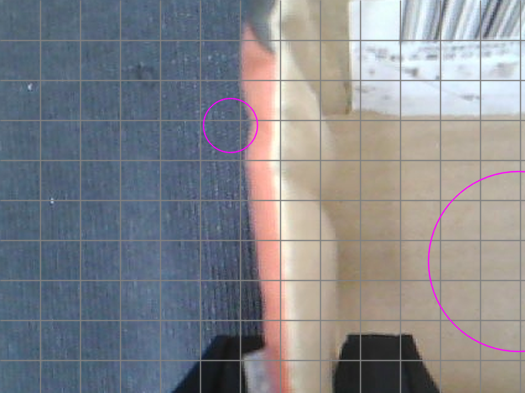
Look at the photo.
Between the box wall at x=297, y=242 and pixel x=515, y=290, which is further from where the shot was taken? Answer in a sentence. In terms of distance to the camera, between pixel x=515, y=290 and the box wall at x=297, y=242 the larger belongs to pixel x=515, y=290.
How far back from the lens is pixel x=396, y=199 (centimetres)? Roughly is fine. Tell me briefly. In camera coordinates, pixel x=396, y=199 has a depth of 22 centimetres.
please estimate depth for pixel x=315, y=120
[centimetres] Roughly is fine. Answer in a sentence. From where the picture was taken, pixel x=315, y=120 is about 9 centimetres away.
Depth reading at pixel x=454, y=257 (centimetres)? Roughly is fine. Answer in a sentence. In this image, the depth of pixel x=454, y=257 is roughly 22 centimetres.
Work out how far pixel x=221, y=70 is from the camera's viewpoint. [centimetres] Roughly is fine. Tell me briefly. The camera depth at pixel x=221, y=70 is 24 centimetres.
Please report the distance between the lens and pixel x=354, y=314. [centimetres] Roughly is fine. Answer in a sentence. From the viewpoint of this photo, pixel x=354, y=314 is 22 centimetres away.
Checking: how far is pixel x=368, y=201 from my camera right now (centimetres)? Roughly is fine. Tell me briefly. Looking through the camera, pixel x=368, y=201 is about 22 centimetres away.
